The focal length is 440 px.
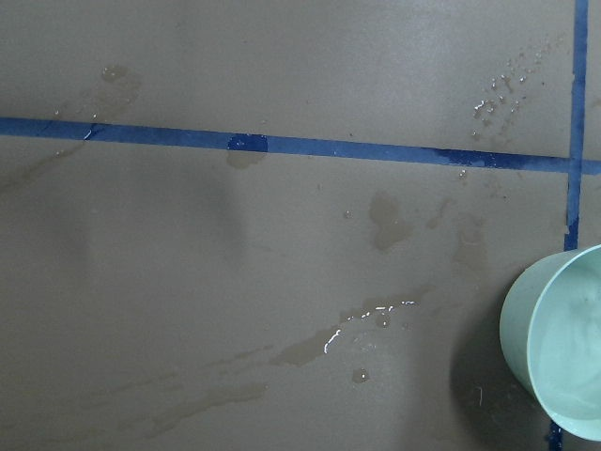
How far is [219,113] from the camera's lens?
0.839 ft

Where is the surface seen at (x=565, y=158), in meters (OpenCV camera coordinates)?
(0.179, -0.047, 0.294)

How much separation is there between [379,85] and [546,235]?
0.151 metres

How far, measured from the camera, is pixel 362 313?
0.275 metres

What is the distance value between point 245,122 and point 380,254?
0.116 m

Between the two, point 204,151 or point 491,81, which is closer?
point 204,151

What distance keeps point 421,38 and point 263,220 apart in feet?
0.496

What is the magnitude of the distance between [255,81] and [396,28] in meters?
0.095

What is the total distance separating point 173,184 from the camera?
253mm

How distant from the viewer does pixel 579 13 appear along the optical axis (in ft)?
0.958

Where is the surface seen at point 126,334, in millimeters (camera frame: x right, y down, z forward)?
(-100, 62, 251)

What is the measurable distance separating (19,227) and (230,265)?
0.117 m

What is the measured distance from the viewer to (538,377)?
0.283 m

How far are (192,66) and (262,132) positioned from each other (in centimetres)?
5.4

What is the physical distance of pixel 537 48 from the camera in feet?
0.944

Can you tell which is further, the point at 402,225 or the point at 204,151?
the point at 402,225

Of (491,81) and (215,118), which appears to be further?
(491,81)

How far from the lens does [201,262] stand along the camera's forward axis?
0.257m

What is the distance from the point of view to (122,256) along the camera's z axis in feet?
0.819

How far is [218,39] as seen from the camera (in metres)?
0.254

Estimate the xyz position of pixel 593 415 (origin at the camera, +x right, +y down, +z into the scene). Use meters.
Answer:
(0.185, 0.119, 0.274)
